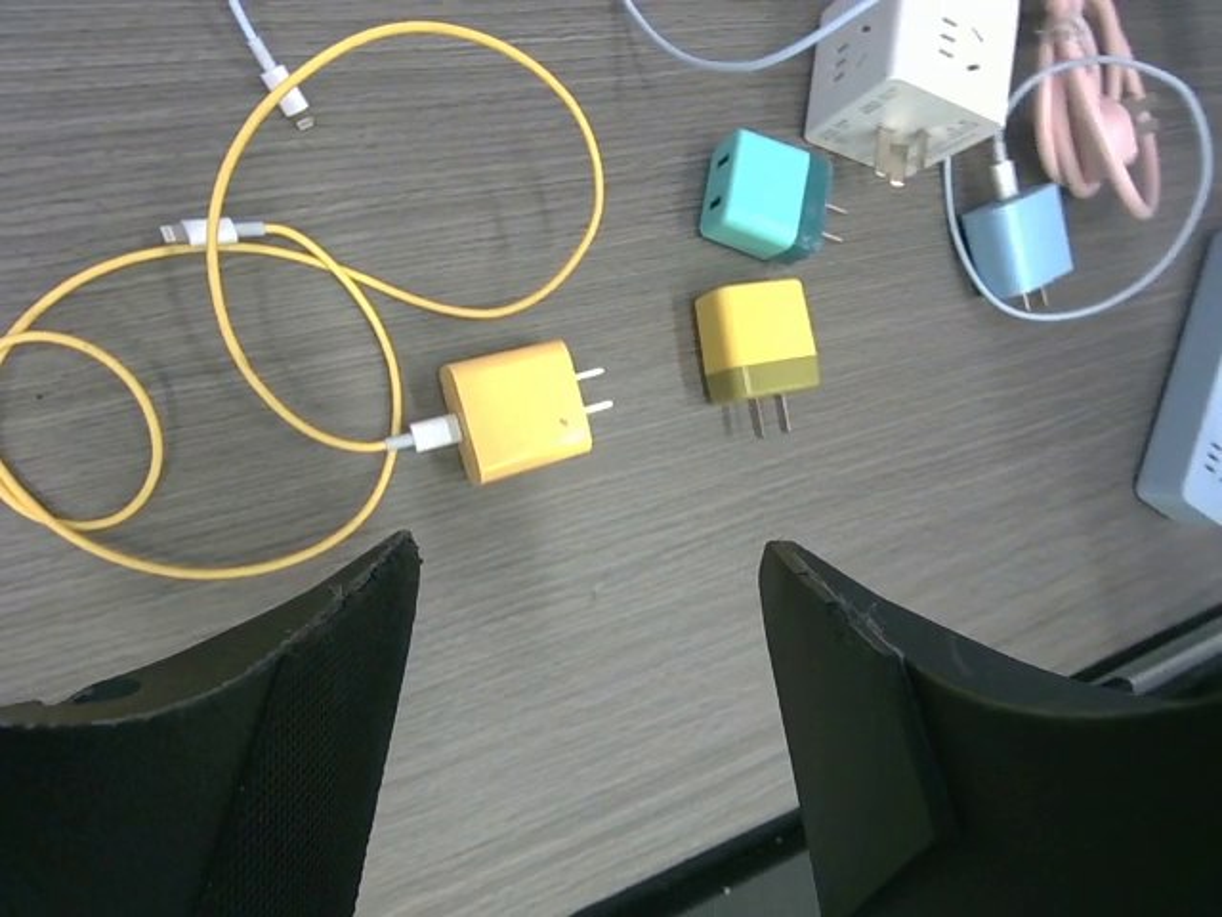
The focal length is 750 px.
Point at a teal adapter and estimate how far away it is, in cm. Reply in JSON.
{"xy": [766, 209], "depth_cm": 29.2}
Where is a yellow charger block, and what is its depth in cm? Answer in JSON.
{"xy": [516, 400], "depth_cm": 25.5}
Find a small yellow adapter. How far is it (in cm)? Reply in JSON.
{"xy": [757, 335], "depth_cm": 29.0}
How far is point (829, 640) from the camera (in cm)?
10.7
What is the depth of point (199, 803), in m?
0.067
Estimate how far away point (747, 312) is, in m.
0.289
